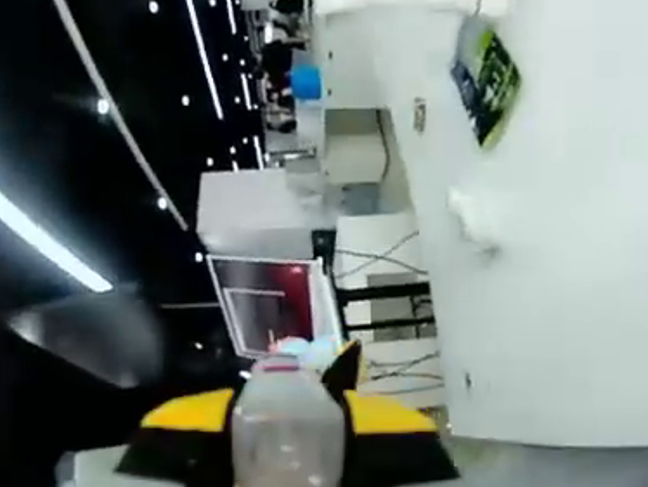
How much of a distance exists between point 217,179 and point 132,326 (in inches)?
179.33

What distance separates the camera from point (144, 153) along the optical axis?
11.429 ft

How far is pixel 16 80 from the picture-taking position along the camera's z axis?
1611 millimetres

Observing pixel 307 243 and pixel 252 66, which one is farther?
pixel 252 66

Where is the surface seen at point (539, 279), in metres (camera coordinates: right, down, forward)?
(0.197, 0.034, 0.289)

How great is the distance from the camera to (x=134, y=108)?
126.01 inches

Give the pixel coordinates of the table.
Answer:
(641, 262)

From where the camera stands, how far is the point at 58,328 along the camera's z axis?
588mm

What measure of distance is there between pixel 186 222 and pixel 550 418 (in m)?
4.756

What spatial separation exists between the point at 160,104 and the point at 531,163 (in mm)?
4332

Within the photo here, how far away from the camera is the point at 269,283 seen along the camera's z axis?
781 millimetres

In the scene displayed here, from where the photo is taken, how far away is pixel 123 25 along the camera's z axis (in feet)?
9.083

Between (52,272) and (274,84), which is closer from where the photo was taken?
(52,272)

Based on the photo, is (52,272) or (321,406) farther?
(52,272)

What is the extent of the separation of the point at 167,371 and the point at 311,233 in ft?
12.867

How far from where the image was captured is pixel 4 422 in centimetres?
139.8

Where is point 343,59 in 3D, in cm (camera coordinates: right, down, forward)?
(19.1, -148.2, 268.4)

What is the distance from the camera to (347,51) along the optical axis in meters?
2.621
